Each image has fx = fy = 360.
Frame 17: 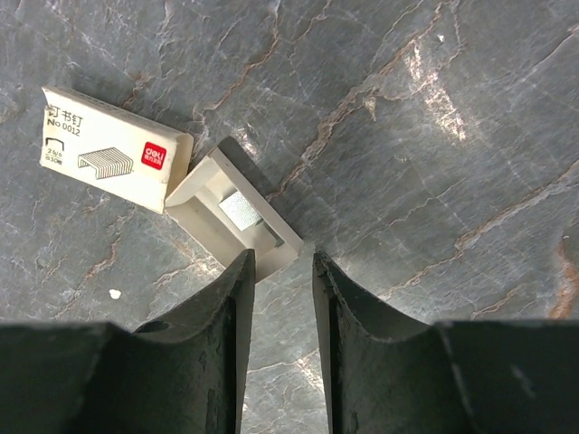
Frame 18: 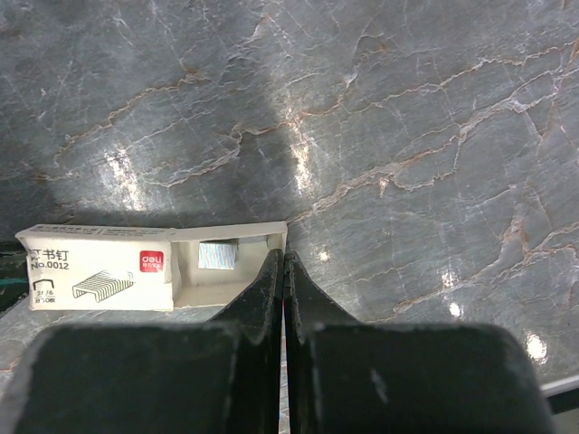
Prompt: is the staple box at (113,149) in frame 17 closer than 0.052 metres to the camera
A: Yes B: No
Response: B

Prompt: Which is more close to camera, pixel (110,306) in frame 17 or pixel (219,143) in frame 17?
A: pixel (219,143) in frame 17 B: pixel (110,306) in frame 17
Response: A

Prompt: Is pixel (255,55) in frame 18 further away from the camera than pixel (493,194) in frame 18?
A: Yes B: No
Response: B

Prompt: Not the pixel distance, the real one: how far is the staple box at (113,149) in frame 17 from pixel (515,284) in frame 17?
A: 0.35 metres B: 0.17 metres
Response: B

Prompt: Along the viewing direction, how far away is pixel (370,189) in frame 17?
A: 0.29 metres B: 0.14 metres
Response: B

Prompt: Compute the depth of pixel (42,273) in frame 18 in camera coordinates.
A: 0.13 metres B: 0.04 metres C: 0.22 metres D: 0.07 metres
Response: A

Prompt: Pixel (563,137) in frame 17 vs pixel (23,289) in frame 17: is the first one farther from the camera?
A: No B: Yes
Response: A

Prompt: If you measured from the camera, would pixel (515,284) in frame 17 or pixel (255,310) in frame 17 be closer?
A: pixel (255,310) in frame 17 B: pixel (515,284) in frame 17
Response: B

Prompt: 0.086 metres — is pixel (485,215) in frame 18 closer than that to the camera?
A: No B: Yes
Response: A

